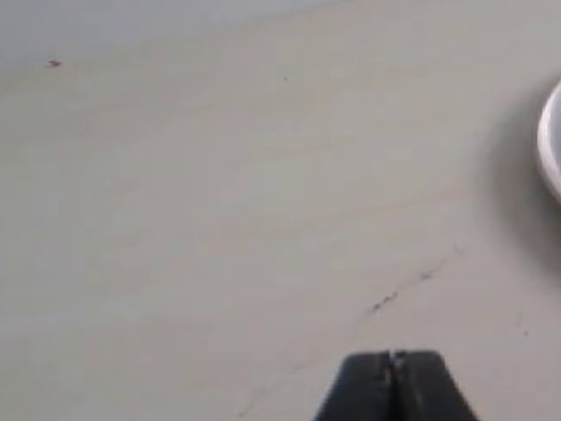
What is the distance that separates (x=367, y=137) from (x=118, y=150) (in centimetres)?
16.8

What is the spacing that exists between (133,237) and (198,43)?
0.242 meters

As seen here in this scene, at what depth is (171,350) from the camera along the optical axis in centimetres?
39.7

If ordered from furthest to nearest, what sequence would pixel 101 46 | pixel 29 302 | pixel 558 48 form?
pixel 101 46
pixel 558 48
pixel 29 302

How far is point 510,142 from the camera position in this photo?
1.505 ft

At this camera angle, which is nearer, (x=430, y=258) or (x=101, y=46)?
(x=430, y=258)

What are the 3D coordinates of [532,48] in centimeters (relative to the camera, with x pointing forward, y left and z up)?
(53.8, -16.6, 10.7)

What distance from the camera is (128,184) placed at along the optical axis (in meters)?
0.523

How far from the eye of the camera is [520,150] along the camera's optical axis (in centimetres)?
45.1

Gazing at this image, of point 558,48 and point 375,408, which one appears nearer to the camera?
point 375,408

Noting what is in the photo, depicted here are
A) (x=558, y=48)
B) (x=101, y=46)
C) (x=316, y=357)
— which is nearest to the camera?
(x=316, y=357)

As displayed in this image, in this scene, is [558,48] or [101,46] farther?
[101,46]

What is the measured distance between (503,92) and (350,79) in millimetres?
110

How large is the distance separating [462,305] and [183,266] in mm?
152

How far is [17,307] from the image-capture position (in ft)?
1.485

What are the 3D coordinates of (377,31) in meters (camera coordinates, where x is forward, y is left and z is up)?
(0.614, -0.072, 0.133)

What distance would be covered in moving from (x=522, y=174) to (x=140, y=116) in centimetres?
27.9

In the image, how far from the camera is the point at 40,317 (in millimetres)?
441

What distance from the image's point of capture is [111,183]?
0.530m

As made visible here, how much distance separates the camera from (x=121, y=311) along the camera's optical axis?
1.406 feet

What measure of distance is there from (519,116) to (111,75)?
0.326m

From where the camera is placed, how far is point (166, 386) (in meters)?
0.380

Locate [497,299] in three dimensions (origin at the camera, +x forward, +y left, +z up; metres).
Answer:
(0.367, -0.096, -0.040)
